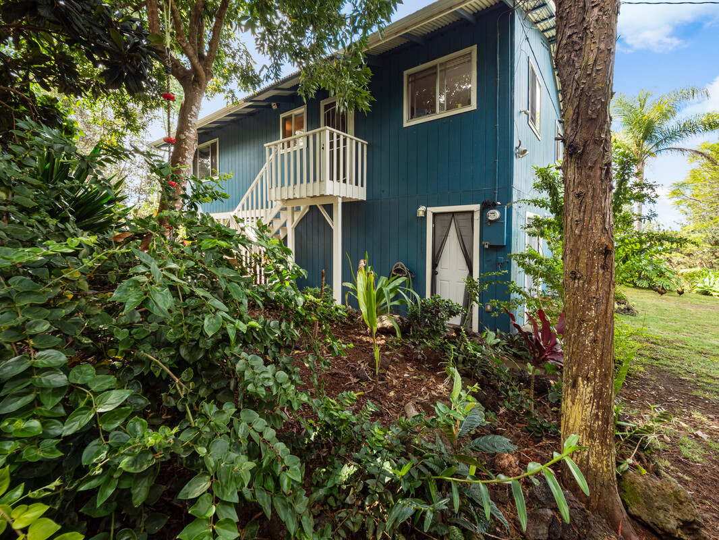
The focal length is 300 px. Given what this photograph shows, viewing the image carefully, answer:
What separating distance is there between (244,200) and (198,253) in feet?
22.4

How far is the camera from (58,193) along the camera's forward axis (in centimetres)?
102

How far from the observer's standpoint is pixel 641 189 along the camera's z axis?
124 inches

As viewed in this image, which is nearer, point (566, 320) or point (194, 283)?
point (194, 283)

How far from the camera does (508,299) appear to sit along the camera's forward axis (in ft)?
15.0

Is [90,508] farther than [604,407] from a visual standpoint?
No

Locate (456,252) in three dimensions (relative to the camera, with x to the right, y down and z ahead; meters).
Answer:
(1.71, -0.30, 5.28)

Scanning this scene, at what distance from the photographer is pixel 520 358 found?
3.50m

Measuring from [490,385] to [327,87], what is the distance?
12.5 ft

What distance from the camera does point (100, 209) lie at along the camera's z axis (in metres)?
1.30

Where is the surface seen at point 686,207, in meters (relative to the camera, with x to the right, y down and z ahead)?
(15.67, -2.99, 14.41)

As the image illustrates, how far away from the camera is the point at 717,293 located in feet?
27.9

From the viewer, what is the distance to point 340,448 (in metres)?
1.26

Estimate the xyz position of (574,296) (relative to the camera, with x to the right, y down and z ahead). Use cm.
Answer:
(104, 13, 145)

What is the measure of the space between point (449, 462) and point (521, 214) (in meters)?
4.89

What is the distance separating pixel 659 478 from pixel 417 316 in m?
2.15

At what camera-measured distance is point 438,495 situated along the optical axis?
1.14m

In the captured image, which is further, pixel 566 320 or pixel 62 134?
pixel 566 320

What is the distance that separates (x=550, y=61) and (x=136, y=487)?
9685 millimetres

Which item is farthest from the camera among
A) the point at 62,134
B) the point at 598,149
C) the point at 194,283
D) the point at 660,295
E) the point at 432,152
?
the point at 660,295

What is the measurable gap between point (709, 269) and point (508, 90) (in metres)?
11.5

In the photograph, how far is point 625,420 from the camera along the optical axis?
2139mm

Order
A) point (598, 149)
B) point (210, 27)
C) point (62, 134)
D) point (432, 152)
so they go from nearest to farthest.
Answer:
point (62, 134) → point (598, 149) → point (210, 27) → point (432, 152)
